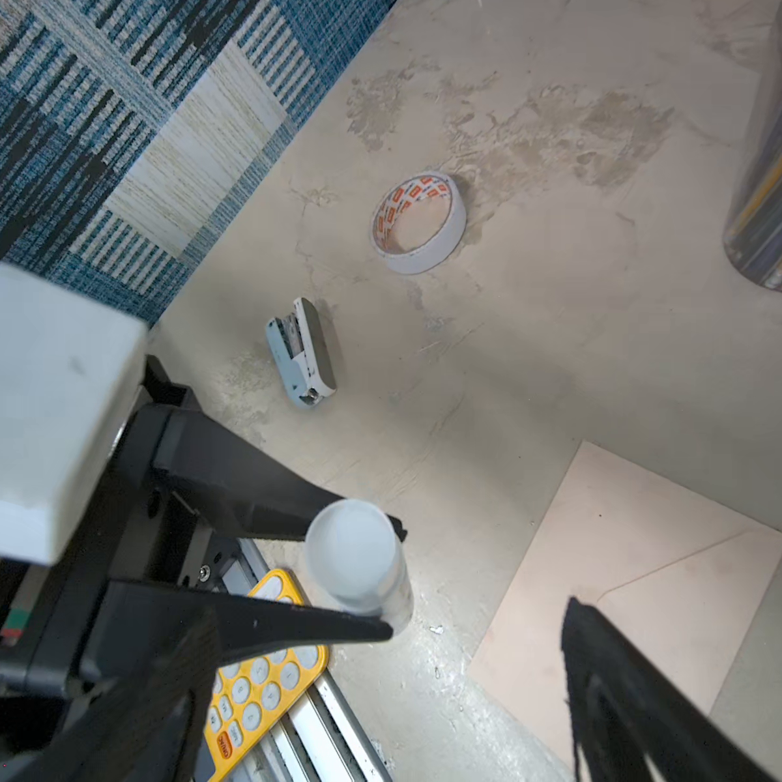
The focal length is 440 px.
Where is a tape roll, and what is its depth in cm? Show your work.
Pixel: (427, 186)
Endpoints: (374, 246), (463, 202)
Size in pixels = sqrt((463 - 374)^2 + (246 - 202)^2) = 99 px
Physical size ≈ 9.1 cm
Distance from the camera = focal length * physical size / size in pixels = 440 * 9.1 / 99 = 40.4 cm
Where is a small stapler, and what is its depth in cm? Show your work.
Pixel: (296, 337)
Endpoints: (289, 315), (314, 406)
Size in pixels = sqrt((314 - 289)^2 + (406 - 315)^2) = 94 px
Physical size ≈ 9.3 cm
Distance from the camera = focal length * physical size / size in pixels = 440 * 9.3 / 94 = 43.5 cm
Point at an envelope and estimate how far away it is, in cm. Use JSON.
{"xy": [635, 547], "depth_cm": 26.3}
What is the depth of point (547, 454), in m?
0.305
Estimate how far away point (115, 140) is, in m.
0.529
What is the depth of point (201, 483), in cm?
13.2
